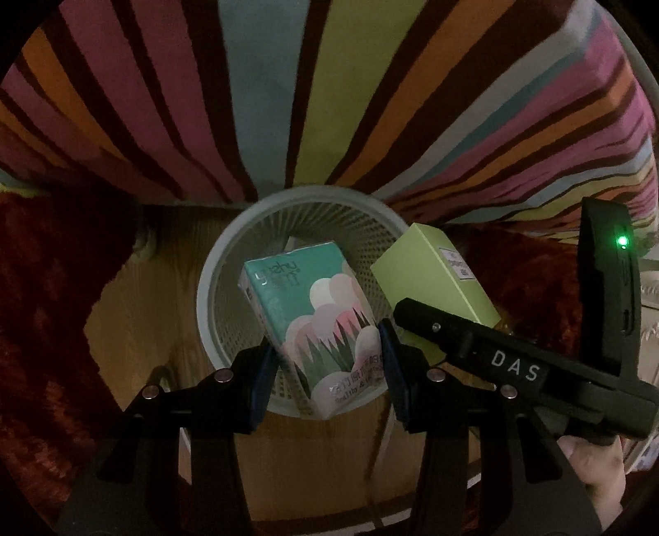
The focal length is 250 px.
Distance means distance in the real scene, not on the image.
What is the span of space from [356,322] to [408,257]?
68 mm

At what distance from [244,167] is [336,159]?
6.8cm

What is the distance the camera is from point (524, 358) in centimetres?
6.7

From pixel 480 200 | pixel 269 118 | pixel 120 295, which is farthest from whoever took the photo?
pixel 120 295

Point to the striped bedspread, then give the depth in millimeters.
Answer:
(330, 90), 94 millimeters

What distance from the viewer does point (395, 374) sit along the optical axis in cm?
8.5

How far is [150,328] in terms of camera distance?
390mm

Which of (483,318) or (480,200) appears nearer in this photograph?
(483,318)

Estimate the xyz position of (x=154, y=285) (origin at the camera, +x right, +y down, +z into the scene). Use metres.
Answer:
(-0.323, 0.030, 0.390)

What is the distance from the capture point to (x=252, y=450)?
46.1 cm

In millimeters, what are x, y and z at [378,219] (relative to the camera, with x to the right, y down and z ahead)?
(51, -51, 259)

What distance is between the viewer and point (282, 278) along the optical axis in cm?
10.0

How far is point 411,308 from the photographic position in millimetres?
129

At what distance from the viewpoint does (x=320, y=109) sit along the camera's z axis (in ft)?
0.354

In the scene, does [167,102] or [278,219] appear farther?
[278,219]

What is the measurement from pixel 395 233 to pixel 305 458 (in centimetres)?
56.9

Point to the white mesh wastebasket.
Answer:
(218, 263)

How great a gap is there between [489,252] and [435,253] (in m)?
0.271

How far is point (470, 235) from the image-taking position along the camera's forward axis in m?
0.386

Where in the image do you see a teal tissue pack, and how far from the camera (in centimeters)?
(313, 318), 9.7 centimeters
